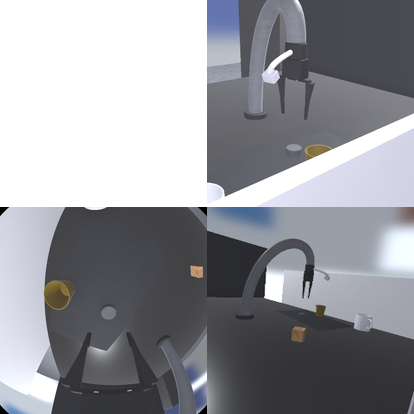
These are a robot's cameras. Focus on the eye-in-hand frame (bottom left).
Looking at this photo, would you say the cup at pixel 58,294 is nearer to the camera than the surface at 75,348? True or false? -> True.
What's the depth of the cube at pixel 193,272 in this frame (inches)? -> Depth: 7.6 inches.
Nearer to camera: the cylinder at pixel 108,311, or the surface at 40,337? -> The closer one is the cylinder at pixel 108,311.
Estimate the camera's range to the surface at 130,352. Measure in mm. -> The camera is 389 millimetres from the surface at 130,352.
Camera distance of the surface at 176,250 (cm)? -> Its depth is about 18.0 centimetres.
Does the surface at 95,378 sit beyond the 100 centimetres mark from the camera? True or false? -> False.
